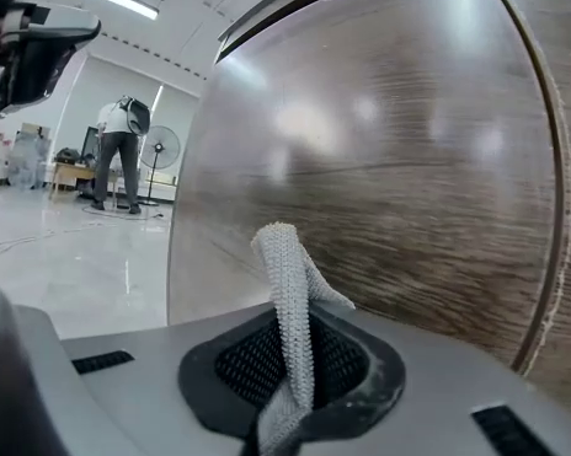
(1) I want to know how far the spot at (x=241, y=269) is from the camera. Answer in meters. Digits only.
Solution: 0.156
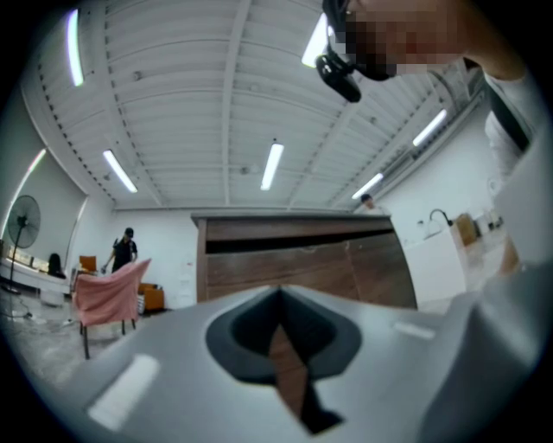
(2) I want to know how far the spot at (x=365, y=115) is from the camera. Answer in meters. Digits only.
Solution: 1.757
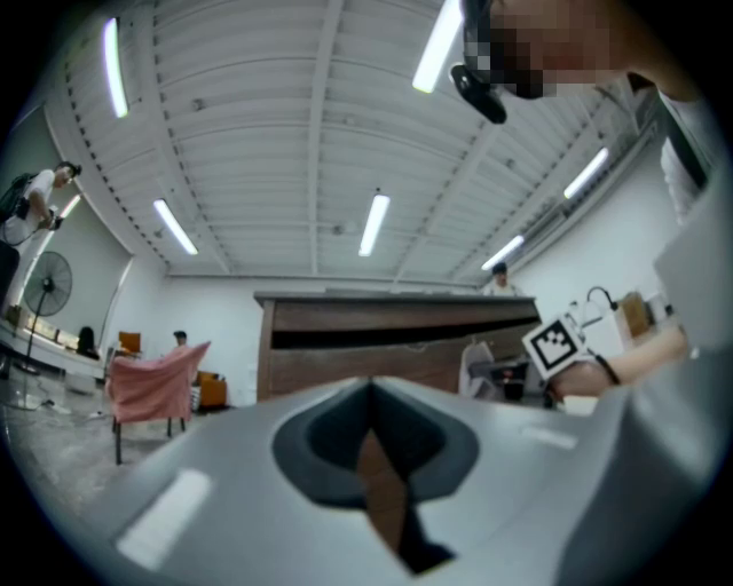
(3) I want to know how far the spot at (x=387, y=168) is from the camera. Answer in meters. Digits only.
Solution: 1.899
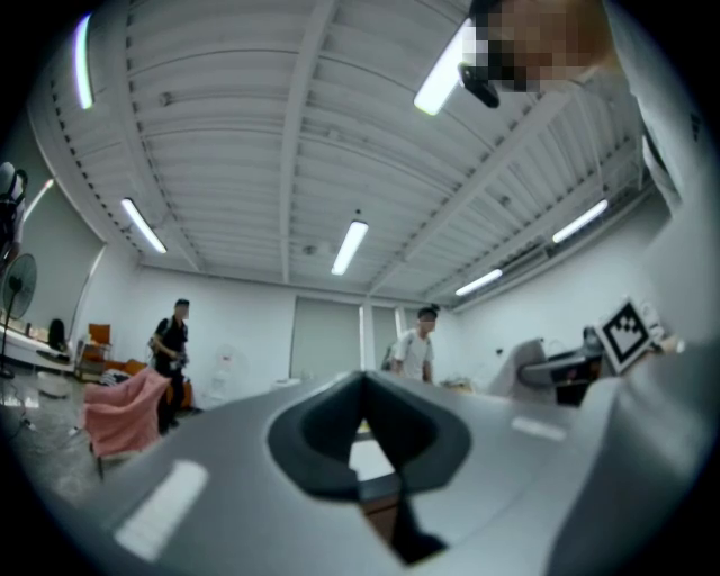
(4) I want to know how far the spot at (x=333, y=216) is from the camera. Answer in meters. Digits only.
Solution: 2.103
